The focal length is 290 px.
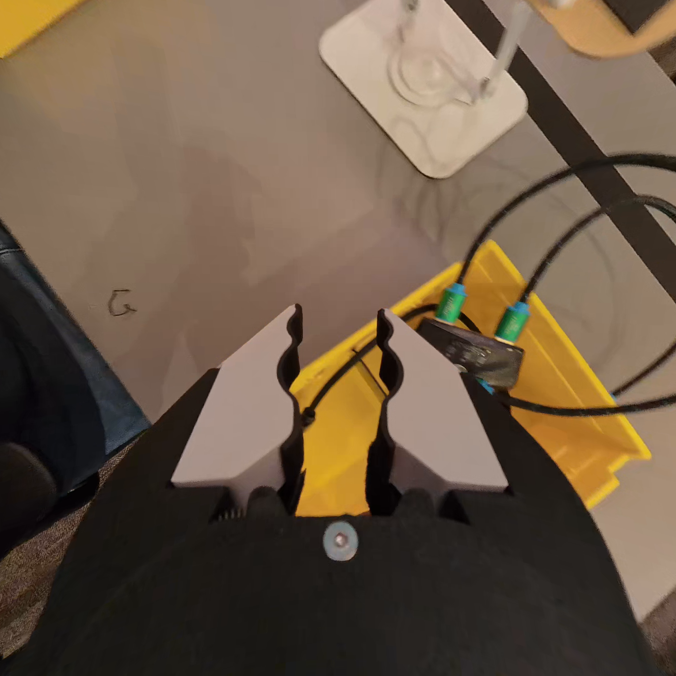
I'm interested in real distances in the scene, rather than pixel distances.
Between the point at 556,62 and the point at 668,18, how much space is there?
26.3 cm

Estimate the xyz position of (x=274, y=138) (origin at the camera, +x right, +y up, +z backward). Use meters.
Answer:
(-0.075, 0.234, -0.346)

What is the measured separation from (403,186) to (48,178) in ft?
1.314

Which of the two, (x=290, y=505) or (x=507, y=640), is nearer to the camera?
(x=507, y=640)

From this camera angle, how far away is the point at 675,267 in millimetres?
356

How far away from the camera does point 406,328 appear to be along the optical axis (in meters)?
0.115

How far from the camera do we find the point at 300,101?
351mm

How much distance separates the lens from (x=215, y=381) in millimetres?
89

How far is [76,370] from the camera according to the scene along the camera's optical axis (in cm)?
34.9

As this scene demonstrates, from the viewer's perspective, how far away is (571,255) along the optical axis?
0.352m

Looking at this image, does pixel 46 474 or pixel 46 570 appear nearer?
pixel 46 474

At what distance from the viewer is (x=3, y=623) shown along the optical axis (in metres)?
0.909

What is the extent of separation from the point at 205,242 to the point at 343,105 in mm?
233

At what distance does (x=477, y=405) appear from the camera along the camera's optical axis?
8.2cm

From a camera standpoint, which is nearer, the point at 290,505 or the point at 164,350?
the point at 290,505

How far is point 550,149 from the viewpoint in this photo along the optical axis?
0.362m

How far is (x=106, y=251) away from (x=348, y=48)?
1.218 feet

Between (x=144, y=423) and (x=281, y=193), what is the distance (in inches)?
14.04

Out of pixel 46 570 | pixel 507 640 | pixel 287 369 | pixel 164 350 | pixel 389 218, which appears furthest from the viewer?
pixel 46 570

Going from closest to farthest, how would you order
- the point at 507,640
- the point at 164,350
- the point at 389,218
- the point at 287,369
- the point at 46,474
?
the point at 507,640 → the point at 287,369 → the point at 46,474 → the point at 164,350 → the point at 389,218

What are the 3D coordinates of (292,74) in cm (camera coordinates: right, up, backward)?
(-5.4, 31.6, -35.3)

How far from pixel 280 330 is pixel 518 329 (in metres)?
0.215

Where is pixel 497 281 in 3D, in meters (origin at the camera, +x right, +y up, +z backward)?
(0.140, 0.050, -0.256)
